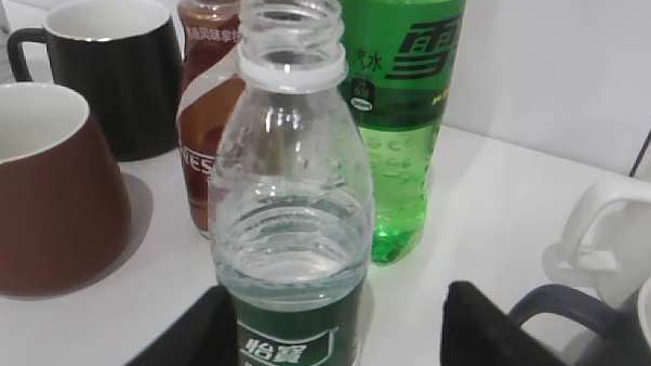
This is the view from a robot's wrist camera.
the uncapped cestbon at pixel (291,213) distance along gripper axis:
43 millimetres
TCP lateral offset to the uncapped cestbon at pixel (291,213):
left by 14 millimetres
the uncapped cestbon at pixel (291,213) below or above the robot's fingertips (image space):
above
